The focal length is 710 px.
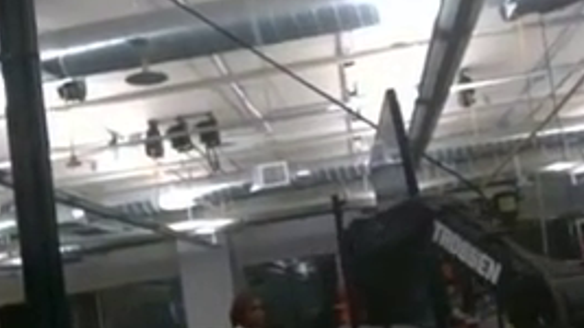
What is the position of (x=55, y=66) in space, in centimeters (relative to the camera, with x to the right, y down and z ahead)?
(-111.3, -45.1, 345.1)

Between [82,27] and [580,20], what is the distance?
3112 mm

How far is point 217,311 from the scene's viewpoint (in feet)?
15.039

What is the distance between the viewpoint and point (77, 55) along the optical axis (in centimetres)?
343.8

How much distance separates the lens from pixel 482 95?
4.910m

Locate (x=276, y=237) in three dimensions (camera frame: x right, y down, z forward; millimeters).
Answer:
(-99, 501, 4776)

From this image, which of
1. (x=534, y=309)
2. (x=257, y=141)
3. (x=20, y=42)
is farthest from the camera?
(x=257, y=141)

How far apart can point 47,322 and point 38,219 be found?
113 mm

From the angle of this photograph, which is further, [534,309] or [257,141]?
[257,141]

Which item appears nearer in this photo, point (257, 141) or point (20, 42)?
point (20, 42)

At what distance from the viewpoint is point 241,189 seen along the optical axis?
486.2 cm

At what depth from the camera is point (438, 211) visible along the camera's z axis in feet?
2.134

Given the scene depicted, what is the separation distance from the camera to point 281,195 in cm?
485.8

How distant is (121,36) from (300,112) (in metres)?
1.843

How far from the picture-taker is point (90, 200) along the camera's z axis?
4811 millimetres

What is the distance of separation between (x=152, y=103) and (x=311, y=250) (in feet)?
4.779

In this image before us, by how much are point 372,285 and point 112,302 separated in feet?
13.652

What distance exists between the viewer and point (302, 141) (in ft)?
16.302

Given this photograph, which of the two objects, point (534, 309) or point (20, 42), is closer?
point (534, 309)

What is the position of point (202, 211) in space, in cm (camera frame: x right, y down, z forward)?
(-60.0, 32.6, 481.5)

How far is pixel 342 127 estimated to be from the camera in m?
5.009

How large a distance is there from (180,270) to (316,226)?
95.0 centimetres

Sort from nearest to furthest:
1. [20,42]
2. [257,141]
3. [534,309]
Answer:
1. [534,309]
2. [20,42]
3. [257,141]
